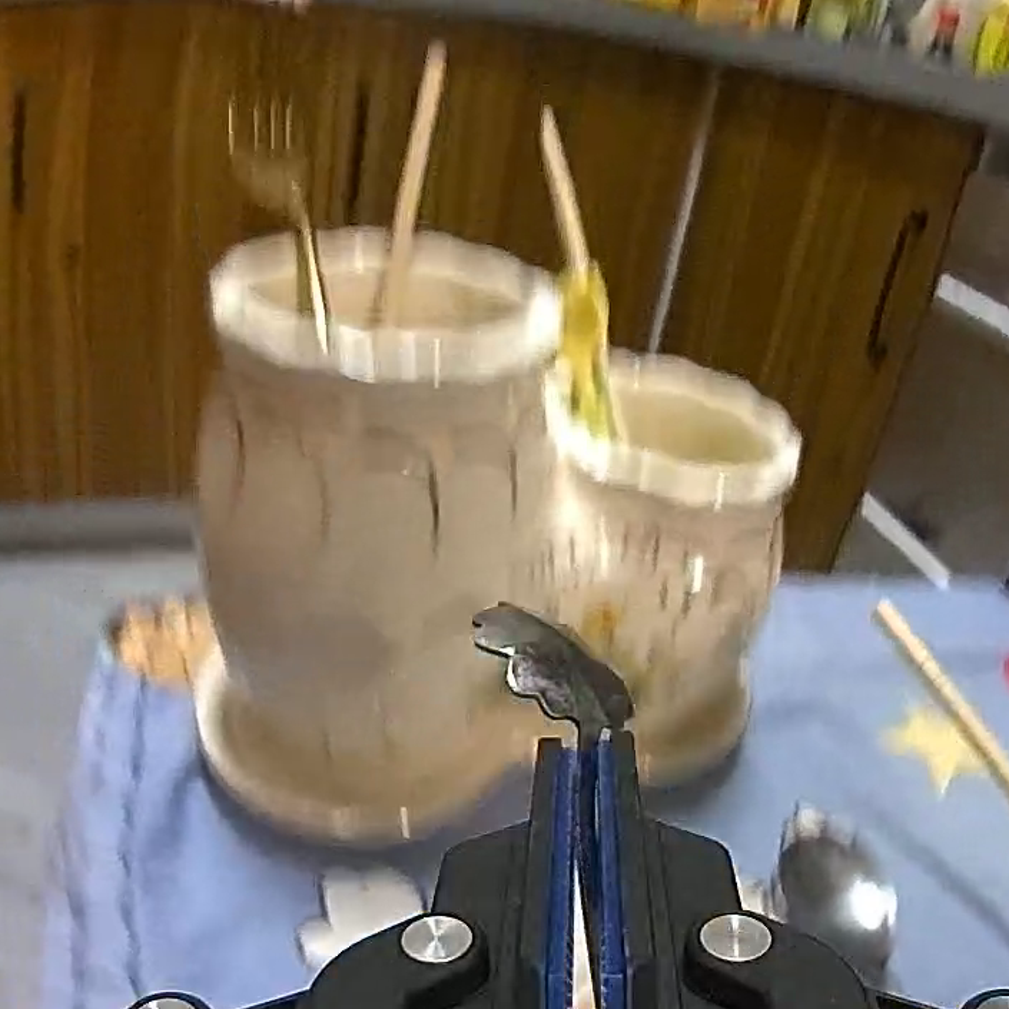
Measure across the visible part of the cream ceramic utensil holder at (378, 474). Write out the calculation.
True size ~ 8.0 cm
Opposite edges: (201, 525), (538, 546)
Size in the image = sqrt((538 - 201)**2 + (546 - 525)**2) = 338 px
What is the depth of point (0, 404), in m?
0.919
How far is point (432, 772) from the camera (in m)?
0.241
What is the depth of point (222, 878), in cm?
22.2
